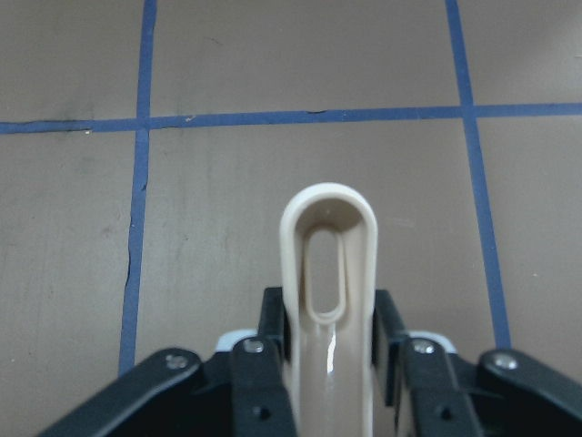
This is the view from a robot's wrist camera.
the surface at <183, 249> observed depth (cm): 28
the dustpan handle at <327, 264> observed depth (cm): 28
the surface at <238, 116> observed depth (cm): 31
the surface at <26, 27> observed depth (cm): 34
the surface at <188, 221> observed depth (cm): 29
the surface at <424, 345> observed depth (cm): 11
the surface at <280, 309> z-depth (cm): 13
